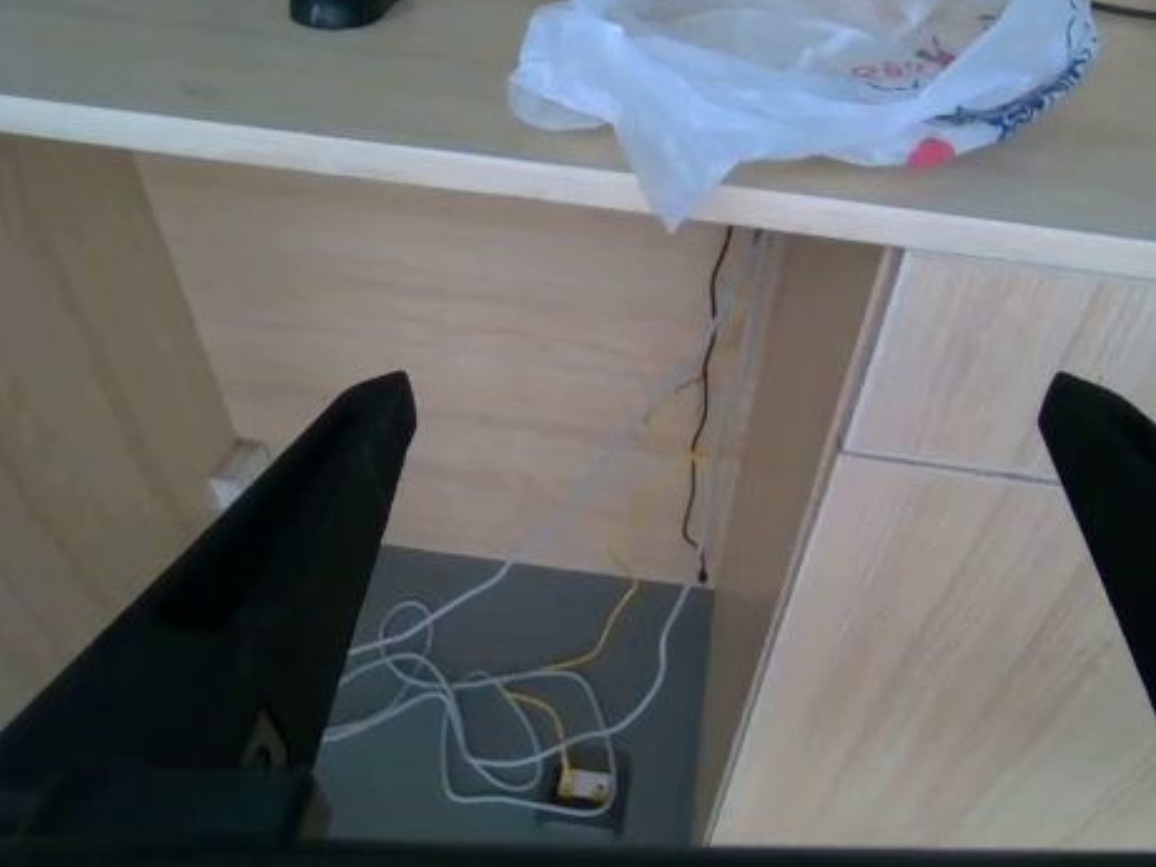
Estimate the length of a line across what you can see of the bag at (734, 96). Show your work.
Physical span ≈ 27.1 cm
Edges: (510, 96), (1061, 96)
Apparent span = 1061 − 510 = 551 px
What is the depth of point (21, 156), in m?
0.79
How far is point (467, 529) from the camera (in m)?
1.32
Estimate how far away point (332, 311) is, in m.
1.05
